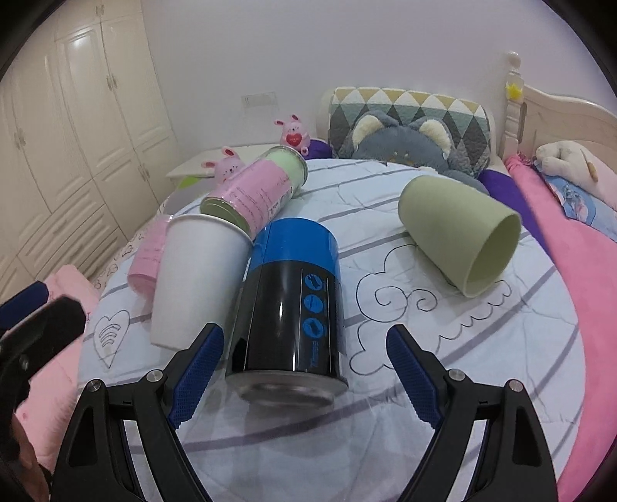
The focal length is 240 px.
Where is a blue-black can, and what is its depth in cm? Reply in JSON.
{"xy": [288, 338], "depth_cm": 10.2}
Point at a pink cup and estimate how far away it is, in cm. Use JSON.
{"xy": [146, 262], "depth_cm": 17.8}
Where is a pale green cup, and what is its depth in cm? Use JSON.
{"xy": [467, 232], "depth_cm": 13.2}
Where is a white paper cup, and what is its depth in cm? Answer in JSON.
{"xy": [206, 253], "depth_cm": 14.7}
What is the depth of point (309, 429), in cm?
11.8
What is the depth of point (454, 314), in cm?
15.3
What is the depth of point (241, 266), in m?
0.164
